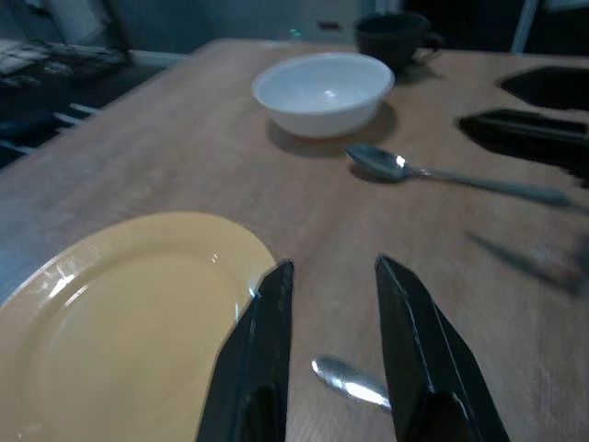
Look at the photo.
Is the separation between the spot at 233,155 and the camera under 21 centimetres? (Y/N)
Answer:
N.
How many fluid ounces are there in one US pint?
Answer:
16 fluid ounces
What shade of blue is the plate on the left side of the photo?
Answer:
The plate isn't blue; it's yellow.
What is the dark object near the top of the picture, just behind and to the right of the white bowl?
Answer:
A dark mug
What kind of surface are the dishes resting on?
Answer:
A wooden-looking tabletop
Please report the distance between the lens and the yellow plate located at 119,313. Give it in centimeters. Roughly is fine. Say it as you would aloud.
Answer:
Twenty-six centimetres.
